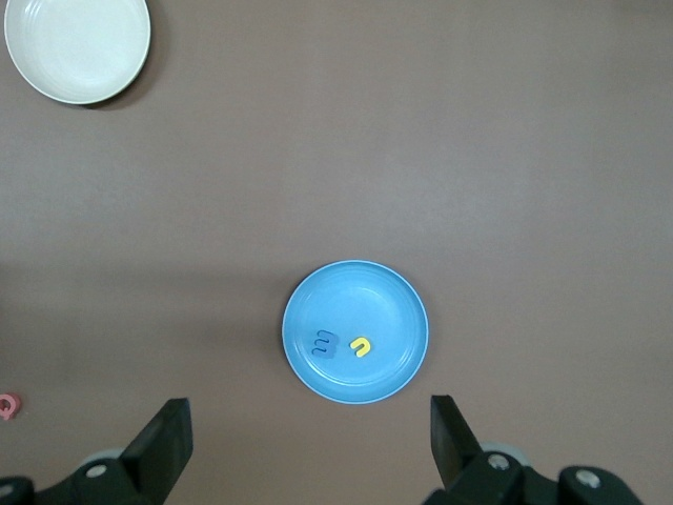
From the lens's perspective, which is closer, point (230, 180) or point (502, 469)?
point (502, 469)

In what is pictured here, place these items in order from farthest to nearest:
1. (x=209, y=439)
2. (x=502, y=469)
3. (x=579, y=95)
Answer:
(x=209, y=439) > (x=579, y=95) > (x=502, y=469)

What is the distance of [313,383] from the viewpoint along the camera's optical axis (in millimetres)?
559

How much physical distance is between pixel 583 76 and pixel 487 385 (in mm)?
442

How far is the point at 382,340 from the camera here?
564 millimetres

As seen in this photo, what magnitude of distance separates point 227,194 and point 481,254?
1.183 feet

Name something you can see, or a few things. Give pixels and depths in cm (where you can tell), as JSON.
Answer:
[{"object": "blue letter", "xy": [325, 344], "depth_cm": 56.5}, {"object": "blue plate", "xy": [389, 306], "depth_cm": 56.0}, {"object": "red round letter", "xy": [9, 406]}, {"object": "cream plate", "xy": [77, 47], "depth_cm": 55.9}]

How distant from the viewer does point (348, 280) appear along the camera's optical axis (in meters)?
0.560

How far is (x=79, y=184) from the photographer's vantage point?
574 mm

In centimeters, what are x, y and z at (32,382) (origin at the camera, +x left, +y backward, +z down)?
(45.0, -59.1, 18.8)

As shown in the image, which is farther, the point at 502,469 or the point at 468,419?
the point at 468,419

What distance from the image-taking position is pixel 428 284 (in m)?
0.563

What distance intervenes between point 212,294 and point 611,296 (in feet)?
1.817

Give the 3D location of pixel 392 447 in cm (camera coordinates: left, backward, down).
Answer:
(-7.7, -57.6, 27.5)

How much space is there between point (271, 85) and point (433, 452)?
528 millimetres

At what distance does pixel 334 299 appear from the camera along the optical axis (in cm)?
56.3

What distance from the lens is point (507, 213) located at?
55.5 cm

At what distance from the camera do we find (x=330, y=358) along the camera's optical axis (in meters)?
0.566
